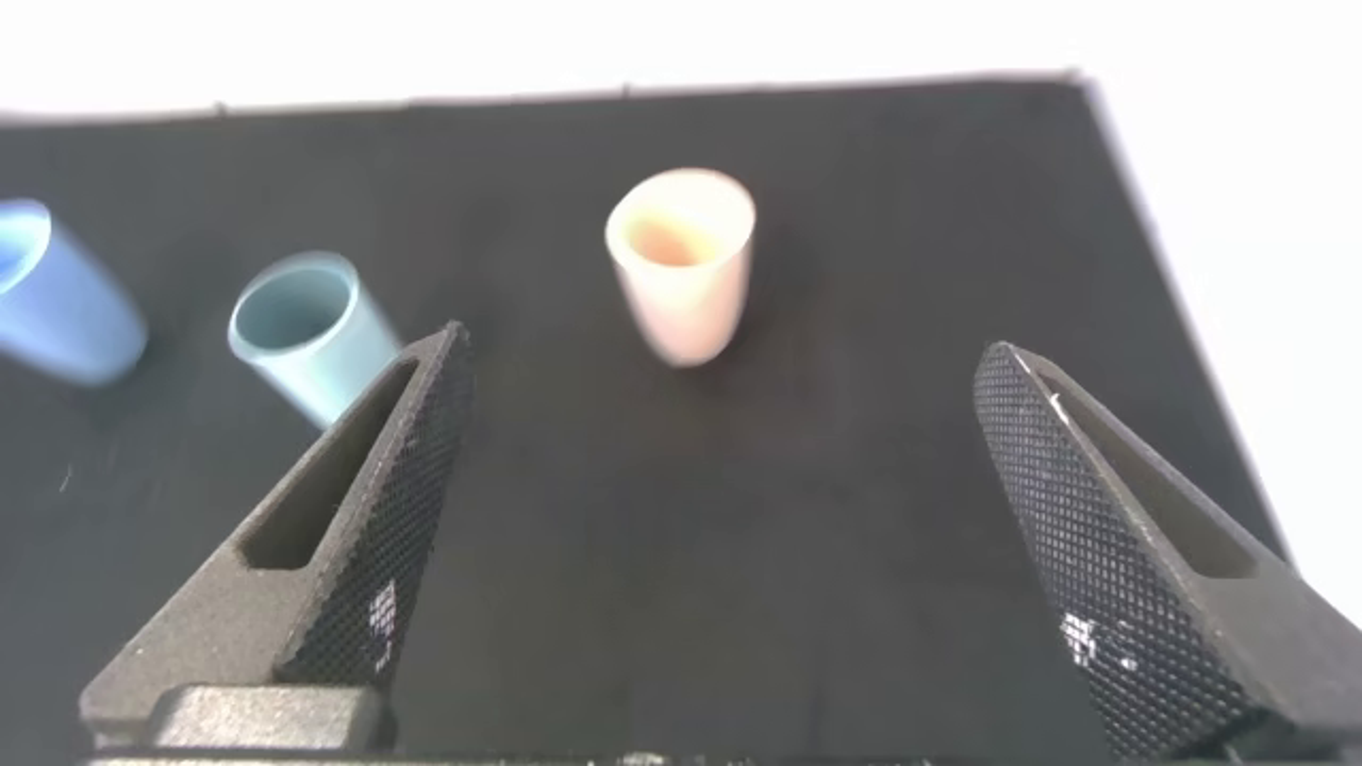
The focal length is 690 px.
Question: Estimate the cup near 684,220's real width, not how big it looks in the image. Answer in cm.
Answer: About 7.7 cm.

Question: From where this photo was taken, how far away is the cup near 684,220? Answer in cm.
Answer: About 42.5 cm.

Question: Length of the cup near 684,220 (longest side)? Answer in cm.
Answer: About 12.1 cm.

